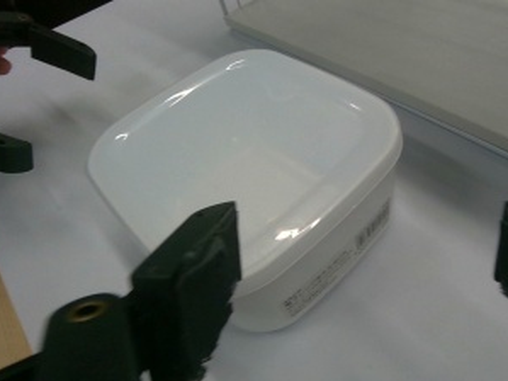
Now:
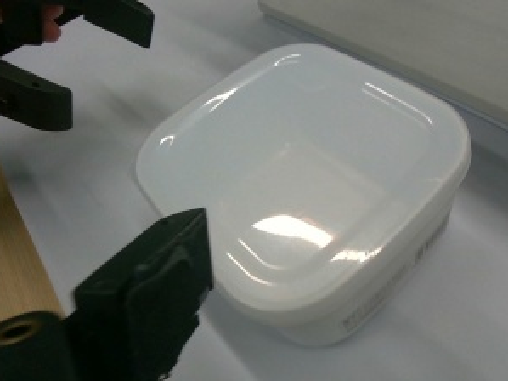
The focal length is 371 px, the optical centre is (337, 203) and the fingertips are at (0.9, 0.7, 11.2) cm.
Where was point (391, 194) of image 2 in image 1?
[326, 179]
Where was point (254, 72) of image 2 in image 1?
[208, 74]
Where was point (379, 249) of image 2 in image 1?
[310, 226]
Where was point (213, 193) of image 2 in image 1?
[170, 192]
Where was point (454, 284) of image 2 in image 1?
[398, 272]
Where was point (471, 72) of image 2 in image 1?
[417, 77]
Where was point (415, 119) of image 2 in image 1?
[350, 113]
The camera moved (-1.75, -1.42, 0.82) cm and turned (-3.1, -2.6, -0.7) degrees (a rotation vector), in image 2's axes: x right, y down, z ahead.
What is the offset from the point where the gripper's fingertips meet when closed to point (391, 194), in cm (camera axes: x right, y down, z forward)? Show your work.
Same point in image 1: (326, 179)
Lens distortion: small
Corrected for the turn = (326, 179) rotated by (3.1, 2.6, 0.7) degrees = (343, 159)
Parallax in x = 343 - 391 = -48 px
Pixels from centre = 343 - 337 = 6 px
Depth = (focal length * move right - pixels from centre * move ahead) / parallax = (371 * (-1.75) - 6 * 0.82) / (-48) = (-649.25 - 4.92) / (-48) = -654.17 / (-48) = 13.6 cm
Right of the camera = (x - centre x) * depth / focal length = (391 - 337) * 13.6 / 371 = 2.0 cm
Down from the camera = (y - centre y) * depth / focal length = (194 - 203) * 13.6 / 371 = -0.3 cm
From the fingertips = (right, down, depth) - fingertips = (2.0, -0.3, 13.6) - (0.9, 0.7, 11.2) = (1.1, -1.0, 2.4) cm
Between the fingers? no
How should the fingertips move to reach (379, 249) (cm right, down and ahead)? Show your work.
Same point in image 1: (310, 226)
Lens distortion: small
Corrected for the turn = (310, 226) rotated by (3.1, 2.6, 0.7) degrees = (327, 206)
Parallax in x = 327 - 379 = -52 px
Pixels from centre = 327 - 337 = -10 px
Depth = (focal length * move right - pixels from centre * move ahead) / parallax = (371 * (-1.75) - (-10) * 0.82) / (-52) = (-649.25 - (-8.2)) / (-52) = -641.05 / (-52) = 12.3 cm
Right of the camera = (x - centre x) * depth / focal length = (379 - 337) * 12.3 / 371 = 1.4 cm
Down from the camera = (y - centre y) * depth / focal length = (249 - 203) * 12.3 / 371 = 1.5 cm
From the fingertips = (right, down, depth) - fingertips = (1.4, 1.5, 12.3) - (0.9, 0.7, 11.2) = (0.5, 0.8, 1.1) cm
Between the fingers? maybe
